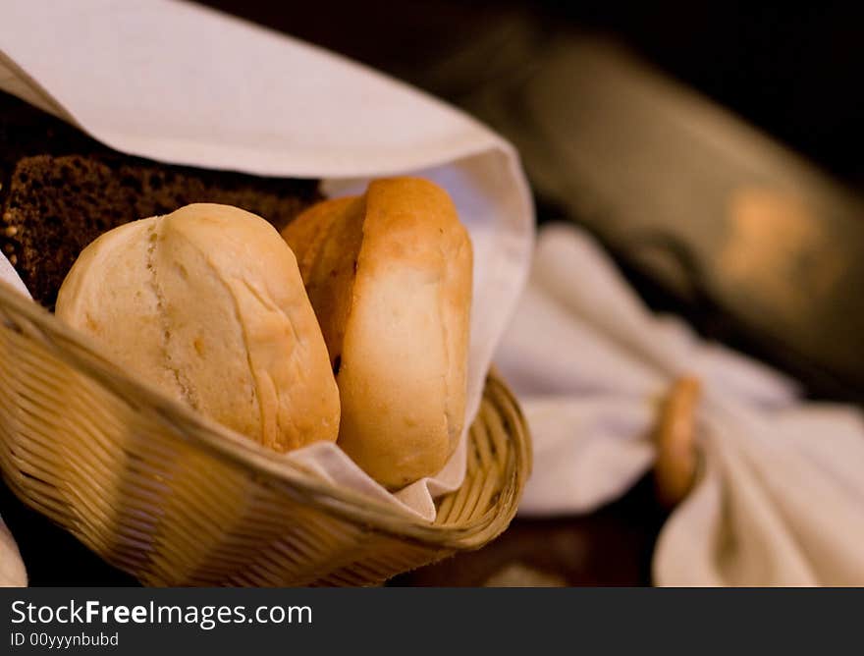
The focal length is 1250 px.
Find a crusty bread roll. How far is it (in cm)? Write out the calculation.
Location: (391, 319)
Edges: (376, 181), (411, 481)
Size in the image = √((411 − 376)² + (481 − 181)²) = 302 px
Actual size ≈ 7.8 cm
Distance = focal length × actual size / size in the image = 1250 × 7.8 / 302 = 32.3 cm
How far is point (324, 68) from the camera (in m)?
0.423
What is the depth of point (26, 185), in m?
0.316
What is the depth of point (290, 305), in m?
0.293
